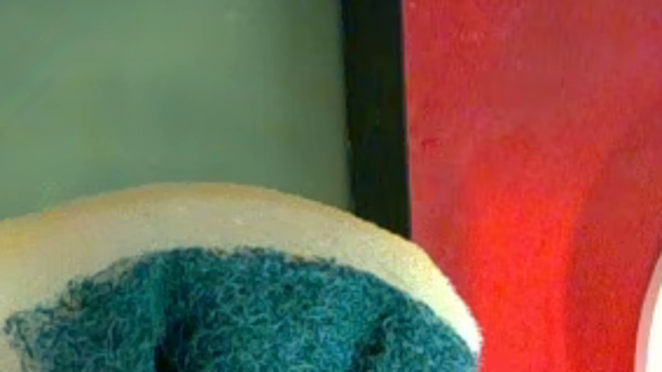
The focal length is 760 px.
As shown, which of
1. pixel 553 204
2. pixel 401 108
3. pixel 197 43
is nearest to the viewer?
pixel 401 108

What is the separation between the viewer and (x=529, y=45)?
10.44 inches

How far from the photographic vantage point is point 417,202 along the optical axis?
0.253m

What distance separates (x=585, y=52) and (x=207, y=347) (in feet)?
0.730

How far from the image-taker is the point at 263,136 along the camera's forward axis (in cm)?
24.3

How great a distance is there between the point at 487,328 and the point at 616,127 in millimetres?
80

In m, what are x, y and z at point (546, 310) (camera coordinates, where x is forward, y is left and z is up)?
(0.259, -0.070, -0.041)

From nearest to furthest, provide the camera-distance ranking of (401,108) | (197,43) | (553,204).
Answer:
(401,108) → (197,43) → (553,204)

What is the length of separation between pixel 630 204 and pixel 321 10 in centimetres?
12.1

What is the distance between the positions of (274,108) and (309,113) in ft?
0.037

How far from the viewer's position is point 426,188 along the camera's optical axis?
0.832ft

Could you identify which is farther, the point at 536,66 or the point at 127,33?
the point at 536,66

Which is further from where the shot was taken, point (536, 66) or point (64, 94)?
point (536, 66)

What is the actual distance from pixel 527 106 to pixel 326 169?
70mm

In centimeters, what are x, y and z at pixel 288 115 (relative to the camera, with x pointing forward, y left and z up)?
(24.5, 1.4, 2.2)

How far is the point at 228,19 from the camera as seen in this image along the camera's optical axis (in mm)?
244

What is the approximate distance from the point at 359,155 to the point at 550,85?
71 millimetres

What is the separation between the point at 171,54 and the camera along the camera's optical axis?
239 mm

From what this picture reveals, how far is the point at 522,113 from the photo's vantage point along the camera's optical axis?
10.35 inches

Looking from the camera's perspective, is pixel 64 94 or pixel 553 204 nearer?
pixel 64 94

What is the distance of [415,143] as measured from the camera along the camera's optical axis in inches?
10.00

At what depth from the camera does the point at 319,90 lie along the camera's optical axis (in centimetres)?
24.8

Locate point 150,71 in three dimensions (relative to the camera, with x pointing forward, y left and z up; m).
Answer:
(0.237, 0.057, 0.036)
